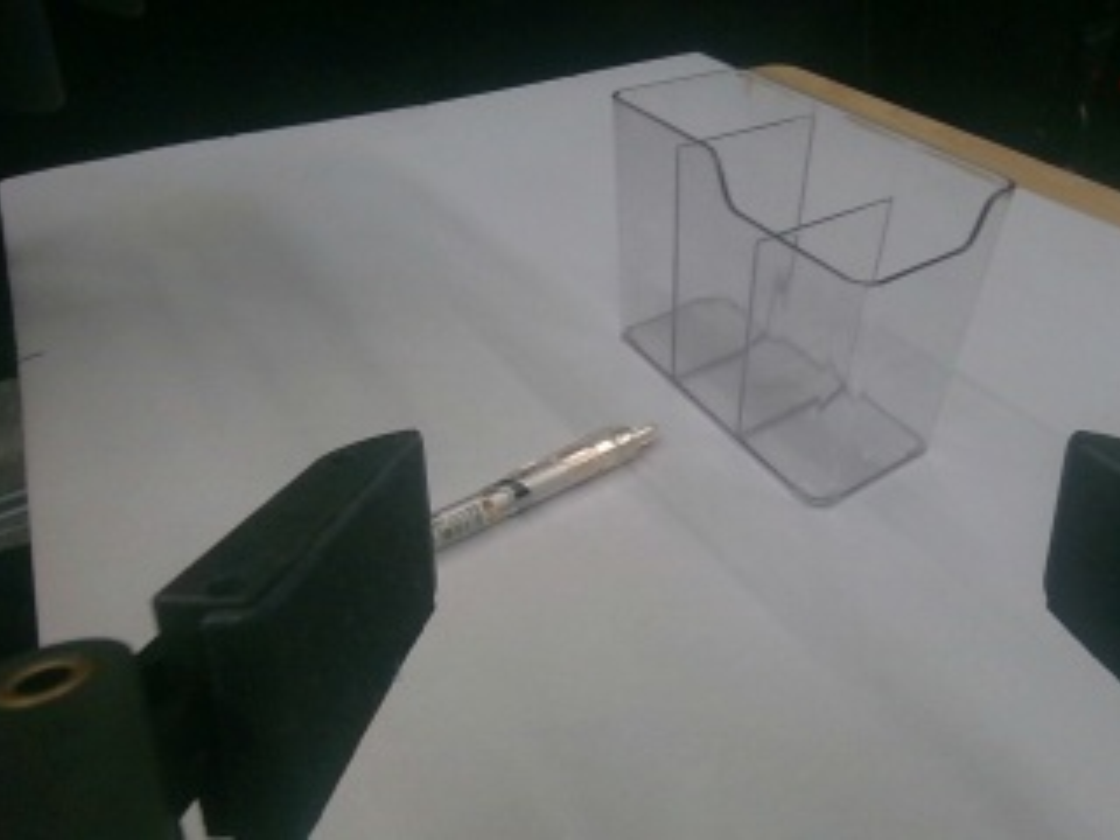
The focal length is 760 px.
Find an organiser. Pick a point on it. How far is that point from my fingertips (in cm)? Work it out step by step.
Where the fingertips would meet: pixel (718, 464), depth ≈ 11.2 cm
Organiser: pixel (810, 278), depth ≈ 21.2 cm
Ahead = object depth - fingertip depth = 21.2 - 11.2 = 10.0 cm
Right of the fingertips ≈ 3.4 cm
Down from the fingertips ≈ -4.6 cm
Total distance = sqrt(ahead^2 + right^2 + down^2) = sqrt(10.0^2 + 3.4^2 + (-4.6)^2) = 11.5 cm
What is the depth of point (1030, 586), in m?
0.233
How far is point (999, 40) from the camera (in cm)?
157.1
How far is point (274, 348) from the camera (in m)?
0.317
